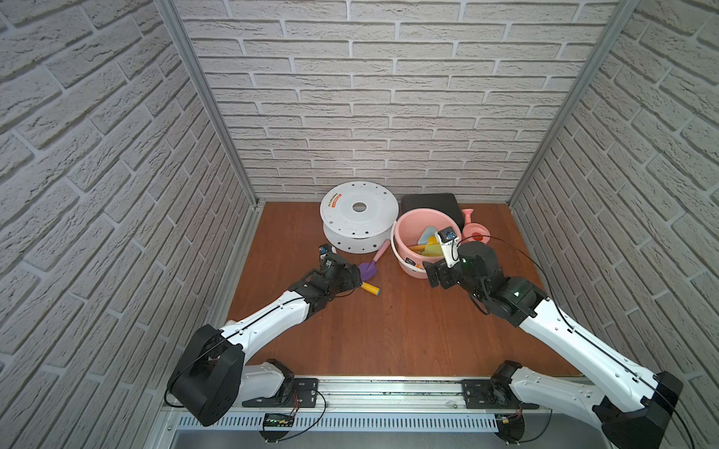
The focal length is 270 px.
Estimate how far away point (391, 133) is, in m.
1.01
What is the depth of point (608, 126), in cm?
76.6
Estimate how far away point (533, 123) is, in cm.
97.3
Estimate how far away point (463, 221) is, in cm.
106.4
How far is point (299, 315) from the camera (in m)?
0.57
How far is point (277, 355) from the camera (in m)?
0.82
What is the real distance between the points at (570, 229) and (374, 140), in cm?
74.7
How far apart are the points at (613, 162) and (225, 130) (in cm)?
122.9
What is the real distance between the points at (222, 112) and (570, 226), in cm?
125.1
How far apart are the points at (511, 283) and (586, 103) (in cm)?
71.9
